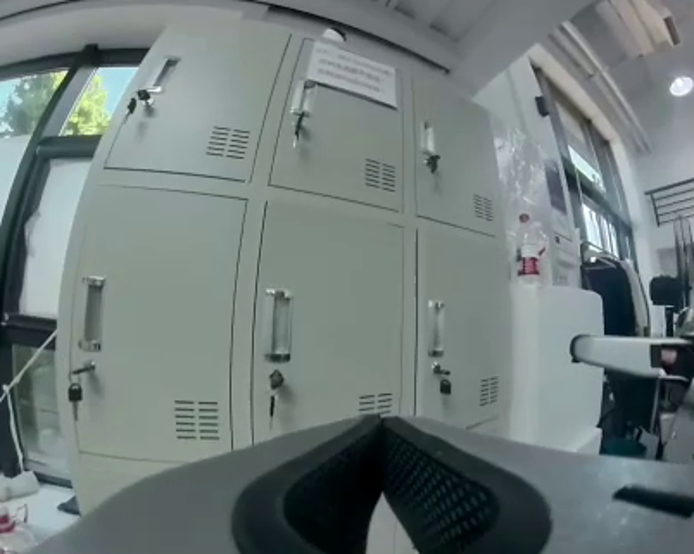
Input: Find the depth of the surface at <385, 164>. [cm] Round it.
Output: The depth is 52cm.
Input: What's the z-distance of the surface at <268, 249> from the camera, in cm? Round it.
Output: The depth is 42cm.
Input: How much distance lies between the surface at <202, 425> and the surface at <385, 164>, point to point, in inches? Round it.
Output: About 23in.
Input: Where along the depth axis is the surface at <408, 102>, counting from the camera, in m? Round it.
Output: Maybe 0.57m.
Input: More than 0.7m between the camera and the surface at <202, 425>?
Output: No.
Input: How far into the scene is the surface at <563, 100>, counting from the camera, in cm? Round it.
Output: I'd say 284cm.
